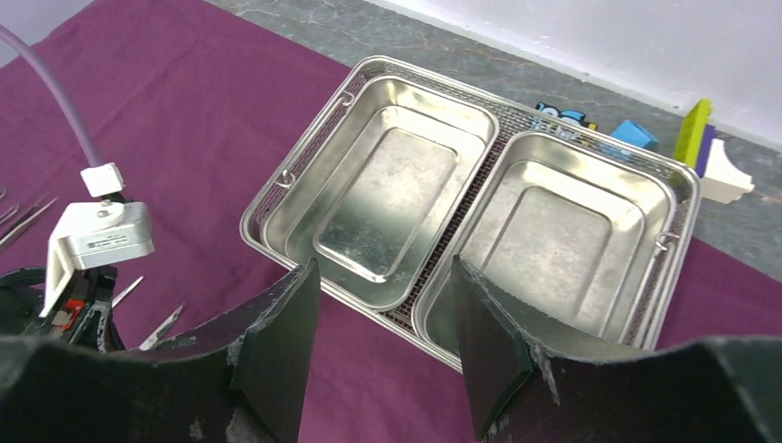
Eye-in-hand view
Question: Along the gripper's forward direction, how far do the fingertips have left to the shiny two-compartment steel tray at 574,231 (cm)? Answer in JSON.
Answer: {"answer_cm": 16.1}

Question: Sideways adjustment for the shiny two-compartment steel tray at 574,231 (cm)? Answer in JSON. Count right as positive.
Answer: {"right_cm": 18.5}

